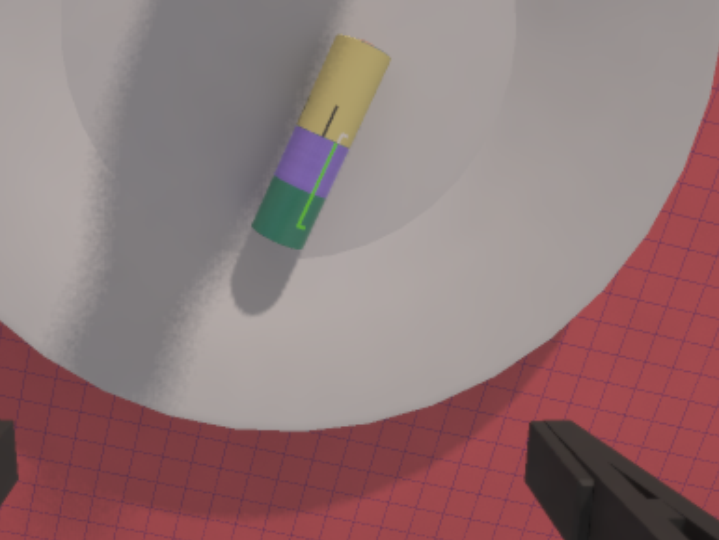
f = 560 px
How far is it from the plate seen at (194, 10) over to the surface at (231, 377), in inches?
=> 4.7
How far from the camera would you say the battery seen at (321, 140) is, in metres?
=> 0.163
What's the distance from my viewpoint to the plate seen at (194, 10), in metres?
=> 0.161
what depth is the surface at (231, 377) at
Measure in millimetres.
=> 186
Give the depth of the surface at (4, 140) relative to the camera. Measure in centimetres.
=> 15.5
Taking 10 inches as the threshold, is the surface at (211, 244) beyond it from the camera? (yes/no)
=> no
